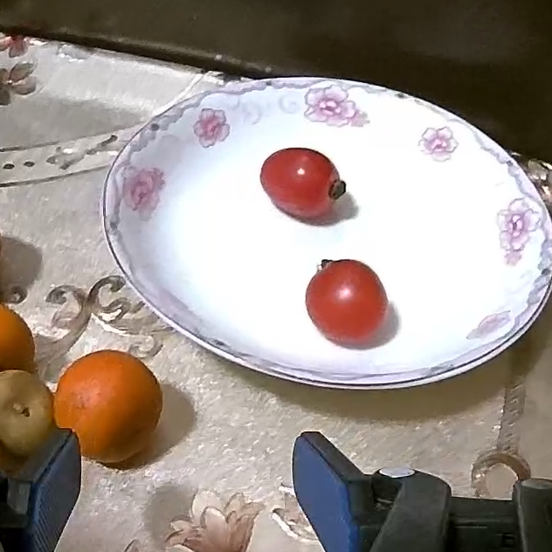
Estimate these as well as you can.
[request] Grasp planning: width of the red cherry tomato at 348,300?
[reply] About 2.9 centimetres.
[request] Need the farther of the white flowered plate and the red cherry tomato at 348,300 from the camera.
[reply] The white flowered plate.
